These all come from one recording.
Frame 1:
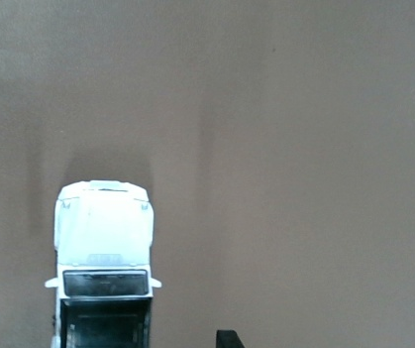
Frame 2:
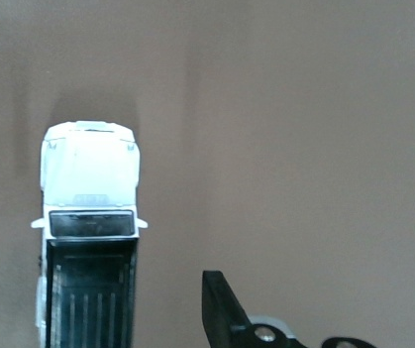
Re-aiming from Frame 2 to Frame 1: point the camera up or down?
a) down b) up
b
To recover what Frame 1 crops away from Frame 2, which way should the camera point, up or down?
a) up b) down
b
